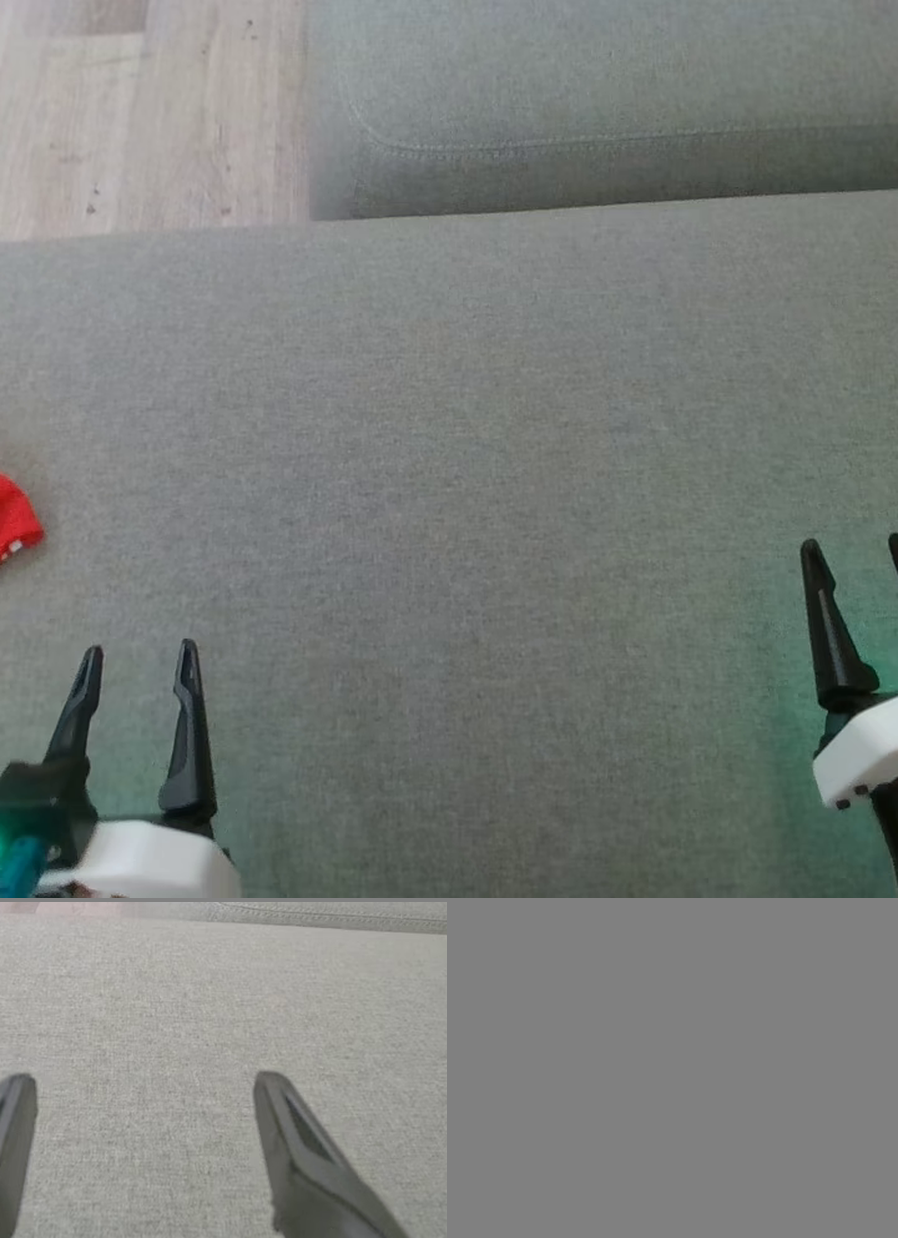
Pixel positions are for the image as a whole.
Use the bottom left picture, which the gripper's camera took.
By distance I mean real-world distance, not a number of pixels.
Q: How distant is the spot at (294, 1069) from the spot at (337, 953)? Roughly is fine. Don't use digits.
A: sixteen centimetres
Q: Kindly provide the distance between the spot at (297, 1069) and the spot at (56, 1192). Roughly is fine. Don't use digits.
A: twelve centimetres
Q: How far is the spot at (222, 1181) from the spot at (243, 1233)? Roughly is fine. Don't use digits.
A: two centimetres
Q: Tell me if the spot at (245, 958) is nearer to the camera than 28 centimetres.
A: no
